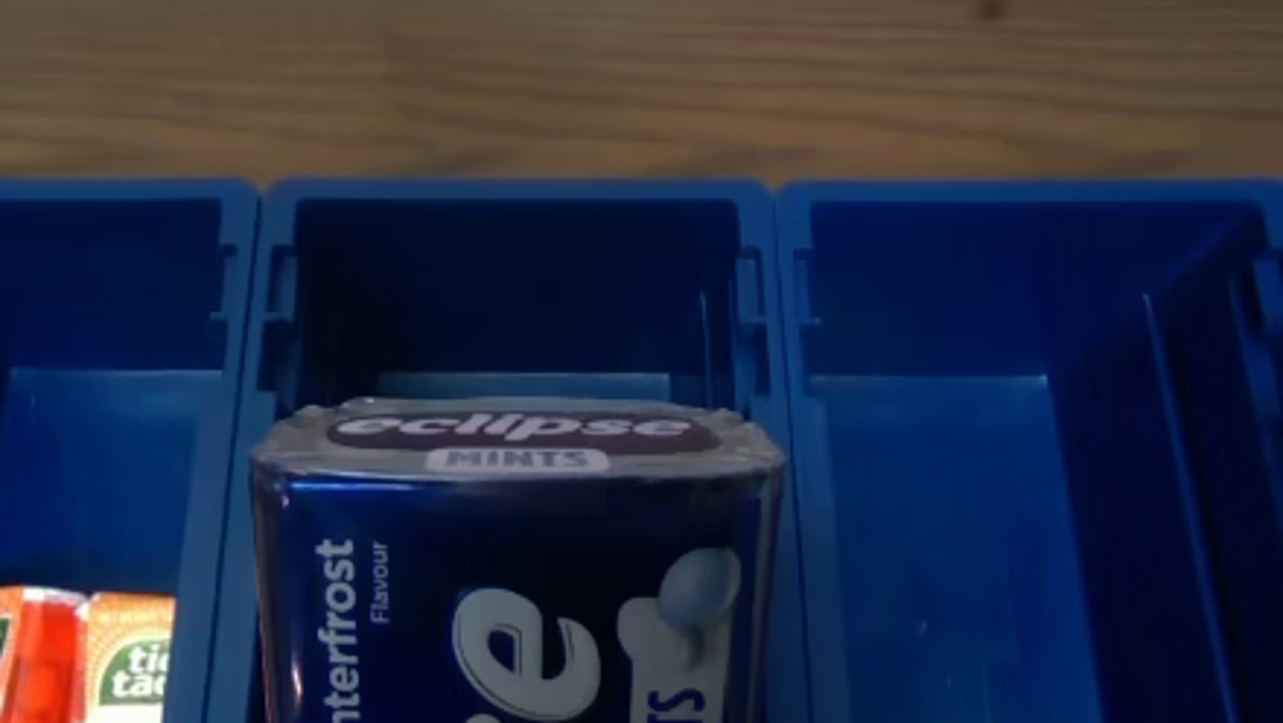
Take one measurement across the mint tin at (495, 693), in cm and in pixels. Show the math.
Real size: about 3.5 cm
Edge pixels: (266, 693), (756, 693)
Size in the image = 756 - 266 = 490 px
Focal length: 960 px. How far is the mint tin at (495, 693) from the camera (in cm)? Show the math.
Depth = focal length * real size / size in the image = 960 * 3.5 / 490 = 6.9 cm
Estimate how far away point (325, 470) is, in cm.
6.4
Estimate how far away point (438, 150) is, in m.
0.285
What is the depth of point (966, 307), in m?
0.221
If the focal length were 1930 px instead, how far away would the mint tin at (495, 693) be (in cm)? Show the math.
Depth = focal length * real size / size in the image = 1930 * 3.5 / 490 = 13.8 cm
